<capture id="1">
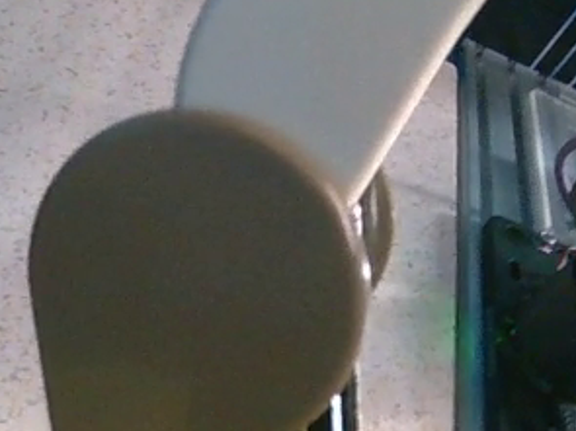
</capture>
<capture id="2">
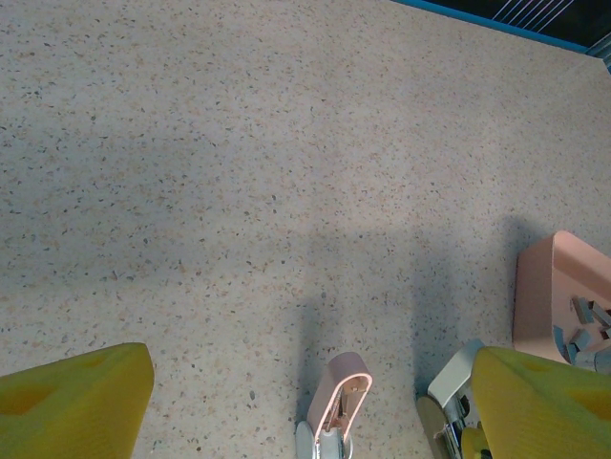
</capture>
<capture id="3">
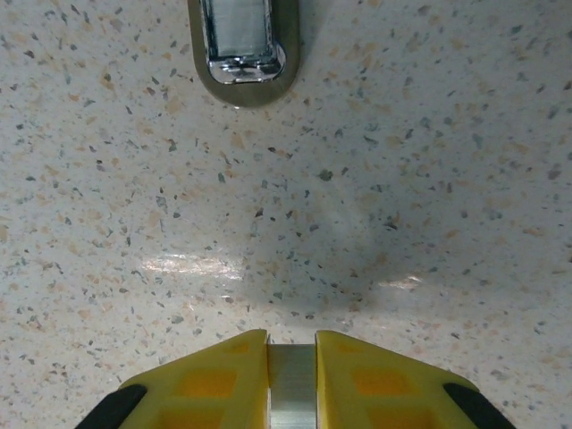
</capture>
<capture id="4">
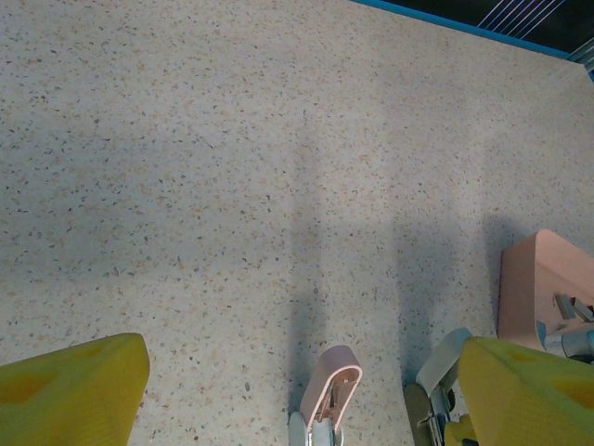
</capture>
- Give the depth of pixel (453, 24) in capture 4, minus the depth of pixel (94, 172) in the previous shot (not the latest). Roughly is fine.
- 44 cm
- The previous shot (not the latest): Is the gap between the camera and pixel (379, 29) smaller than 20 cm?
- yes
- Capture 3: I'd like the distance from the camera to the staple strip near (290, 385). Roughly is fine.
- 9 cm
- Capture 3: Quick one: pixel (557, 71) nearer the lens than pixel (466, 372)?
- yes
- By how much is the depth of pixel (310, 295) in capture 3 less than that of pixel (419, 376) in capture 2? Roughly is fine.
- 17 cm
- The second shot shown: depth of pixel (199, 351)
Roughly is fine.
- 23 cm
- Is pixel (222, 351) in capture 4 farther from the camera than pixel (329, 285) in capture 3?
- yes
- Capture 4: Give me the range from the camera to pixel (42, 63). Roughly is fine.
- 26 cm
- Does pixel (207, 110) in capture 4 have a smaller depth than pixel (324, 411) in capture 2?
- no
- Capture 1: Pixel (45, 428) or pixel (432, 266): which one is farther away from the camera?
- pixel (432, 266)
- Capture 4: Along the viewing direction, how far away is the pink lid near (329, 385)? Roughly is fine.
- 21 cm
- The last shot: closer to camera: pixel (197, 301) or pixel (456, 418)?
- pixel (197, 301)
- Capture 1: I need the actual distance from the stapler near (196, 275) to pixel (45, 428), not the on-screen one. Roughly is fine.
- 26 cm
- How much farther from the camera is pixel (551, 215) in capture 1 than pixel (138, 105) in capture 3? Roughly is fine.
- 43 cm
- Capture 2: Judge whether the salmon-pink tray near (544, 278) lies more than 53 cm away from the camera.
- no
